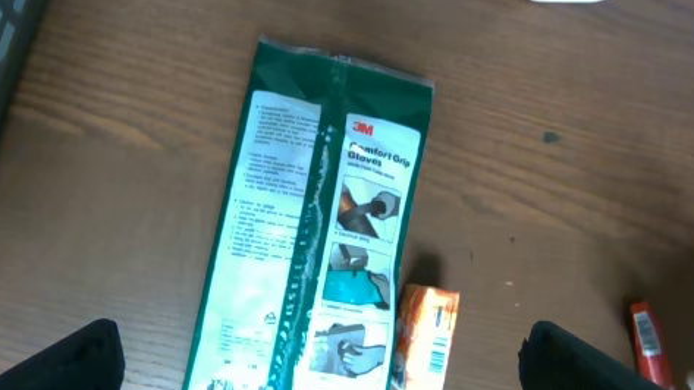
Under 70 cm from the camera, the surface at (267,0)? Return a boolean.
True
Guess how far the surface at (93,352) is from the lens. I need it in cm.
Looks like 8.7 cm.
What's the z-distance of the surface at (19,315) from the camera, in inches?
The camera is 12.7 in from the surface at (19,315).
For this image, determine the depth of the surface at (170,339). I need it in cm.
Close to 34.1 cm.
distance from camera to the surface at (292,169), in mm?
327 mm, roughly.
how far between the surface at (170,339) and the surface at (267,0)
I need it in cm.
~27.8 cm
